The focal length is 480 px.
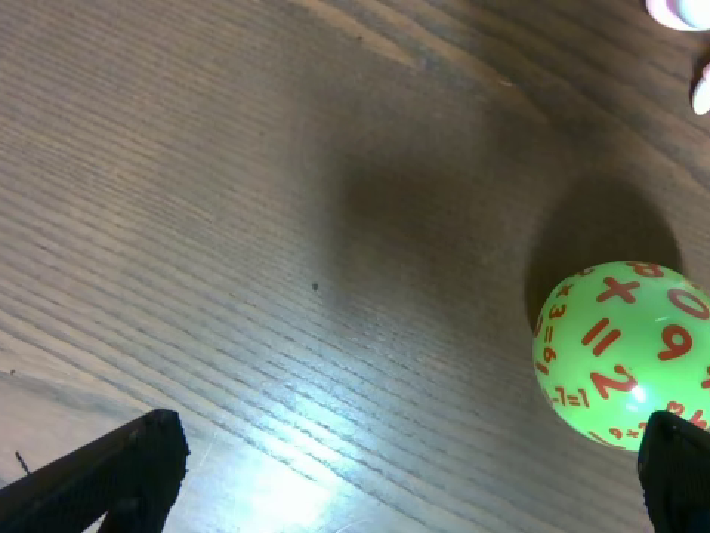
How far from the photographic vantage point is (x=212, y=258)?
0.701 feet

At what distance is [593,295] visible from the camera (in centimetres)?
15.2

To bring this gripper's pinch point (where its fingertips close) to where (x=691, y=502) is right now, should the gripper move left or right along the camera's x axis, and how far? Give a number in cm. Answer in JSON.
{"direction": "right", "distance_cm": 4.8}

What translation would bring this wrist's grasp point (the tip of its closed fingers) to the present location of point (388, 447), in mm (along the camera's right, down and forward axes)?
(6, 44, 111)

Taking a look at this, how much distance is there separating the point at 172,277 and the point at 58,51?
111mm

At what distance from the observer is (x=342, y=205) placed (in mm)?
209

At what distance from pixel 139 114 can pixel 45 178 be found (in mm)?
49

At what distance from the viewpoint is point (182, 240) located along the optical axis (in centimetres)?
21.5

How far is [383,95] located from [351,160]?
3.2 centimetres

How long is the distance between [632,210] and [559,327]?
0.256 feet

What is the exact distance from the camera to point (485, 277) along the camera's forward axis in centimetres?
20.2

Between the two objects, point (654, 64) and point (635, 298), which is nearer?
point (635, 298)

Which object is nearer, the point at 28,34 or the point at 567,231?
the point at 567,231

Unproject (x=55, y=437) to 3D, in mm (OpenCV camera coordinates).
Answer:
(-128, 74, 219)

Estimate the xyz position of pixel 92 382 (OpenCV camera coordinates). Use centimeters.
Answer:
(-11.2, 5.0, 21.8)

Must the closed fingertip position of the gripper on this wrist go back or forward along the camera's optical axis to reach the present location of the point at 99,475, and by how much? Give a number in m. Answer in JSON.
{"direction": "back", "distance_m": 0.018}

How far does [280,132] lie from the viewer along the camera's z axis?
0.694ft

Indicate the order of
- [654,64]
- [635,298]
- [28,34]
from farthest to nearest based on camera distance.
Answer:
[28,34] > [654,64] > [635,298]

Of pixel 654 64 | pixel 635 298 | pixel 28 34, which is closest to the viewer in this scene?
pixel 635 298

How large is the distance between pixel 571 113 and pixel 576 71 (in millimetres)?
18

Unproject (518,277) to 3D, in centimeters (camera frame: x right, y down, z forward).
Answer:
(7.1, 0.5, 20.1)

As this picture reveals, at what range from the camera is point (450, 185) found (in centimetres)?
20.4

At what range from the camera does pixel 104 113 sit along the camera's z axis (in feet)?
0.719

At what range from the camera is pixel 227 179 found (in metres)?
0.214

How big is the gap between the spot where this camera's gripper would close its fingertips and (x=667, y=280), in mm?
110
